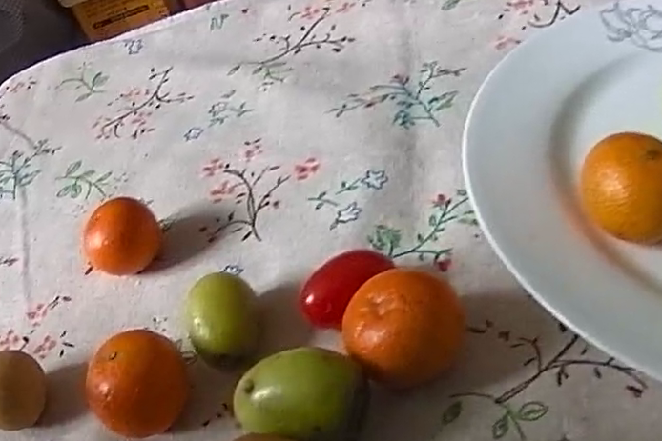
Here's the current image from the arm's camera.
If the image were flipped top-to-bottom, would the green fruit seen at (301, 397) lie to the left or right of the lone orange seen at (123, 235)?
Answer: Right.
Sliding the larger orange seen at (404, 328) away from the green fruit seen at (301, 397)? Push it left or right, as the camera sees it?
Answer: Right.
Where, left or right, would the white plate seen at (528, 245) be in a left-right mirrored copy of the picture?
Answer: Left.
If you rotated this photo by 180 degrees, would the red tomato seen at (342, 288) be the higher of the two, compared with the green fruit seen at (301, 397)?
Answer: No.
